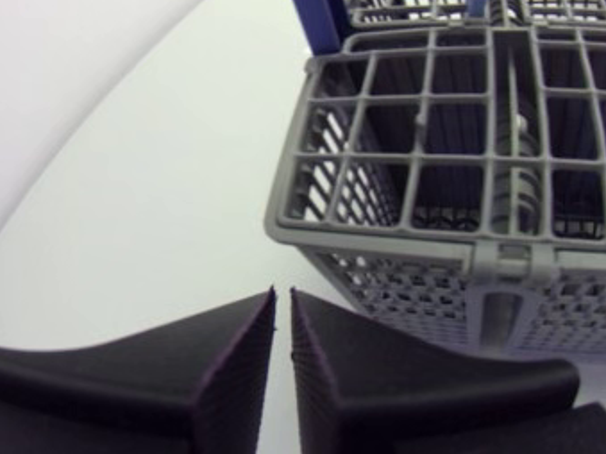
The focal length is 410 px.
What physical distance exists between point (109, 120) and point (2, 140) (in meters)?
0.148

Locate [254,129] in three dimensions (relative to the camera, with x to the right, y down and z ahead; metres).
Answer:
(-0.037, -0.075, 0.305)

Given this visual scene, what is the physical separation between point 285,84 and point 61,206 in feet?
0.857

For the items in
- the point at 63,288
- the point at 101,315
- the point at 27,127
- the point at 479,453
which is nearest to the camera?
the point at 479,453

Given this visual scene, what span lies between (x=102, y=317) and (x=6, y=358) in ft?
0.865

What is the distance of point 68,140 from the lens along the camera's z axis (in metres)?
0.437

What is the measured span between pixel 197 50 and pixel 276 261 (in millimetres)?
295

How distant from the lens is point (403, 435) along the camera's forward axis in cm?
4.1

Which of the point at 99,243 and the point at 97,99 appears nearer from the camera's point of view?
the point at 99,243

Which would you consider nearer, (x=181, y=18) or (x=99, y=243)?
(x=99, y=243)

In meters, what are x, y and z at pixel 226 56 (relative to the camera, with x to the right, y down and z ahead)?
(-0.078, -0.173, 0.381)

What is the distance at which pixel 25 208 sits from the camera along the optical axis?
0.404m

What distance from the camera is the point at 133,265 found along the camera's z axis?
0.284 meters

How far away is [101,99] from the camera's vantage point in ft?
1.529

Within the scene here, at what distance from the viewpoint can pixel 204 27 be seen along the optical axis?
1.432 feet

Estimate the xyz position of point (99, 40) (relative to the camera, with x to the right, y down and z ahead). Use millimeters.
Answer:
(-260, -234, 429)

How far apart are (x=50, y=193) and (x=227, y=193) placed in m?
0.255

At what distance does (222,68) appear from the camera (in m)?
0.371

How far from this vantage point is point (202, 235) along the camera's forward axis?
10.70 inches

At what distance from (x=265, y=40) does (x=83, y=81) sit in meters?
0.254

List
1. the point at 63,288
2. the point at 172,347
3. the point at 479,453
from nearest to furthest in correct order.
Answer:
the point at 479,453 → the point at 172,347 → the point at 63,288

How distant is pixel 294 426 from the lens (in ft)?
0.612

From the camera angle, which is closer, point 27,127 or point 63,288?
point 63,288
